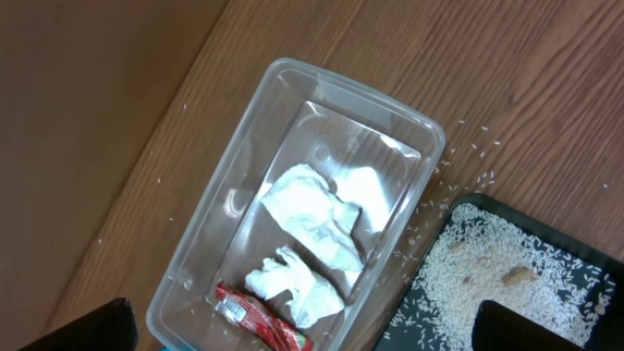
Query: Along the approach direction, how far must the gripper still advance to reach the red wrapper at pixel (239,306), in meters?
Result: 0.25 meters.
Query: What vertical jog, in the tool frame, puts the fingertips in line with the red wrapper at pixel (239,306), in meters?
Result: Down: 0.23 meters.
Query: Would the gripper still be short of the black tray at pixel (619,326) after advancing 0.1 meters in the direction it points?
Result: Yep.
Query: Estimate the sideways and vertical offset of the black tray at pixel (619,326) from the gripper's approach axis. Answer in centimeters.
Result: Right: 30 centimeters, down: 18 centimeters.
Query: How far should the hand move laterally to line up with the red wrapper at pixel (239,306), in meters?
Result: Left: 0.08 meters.
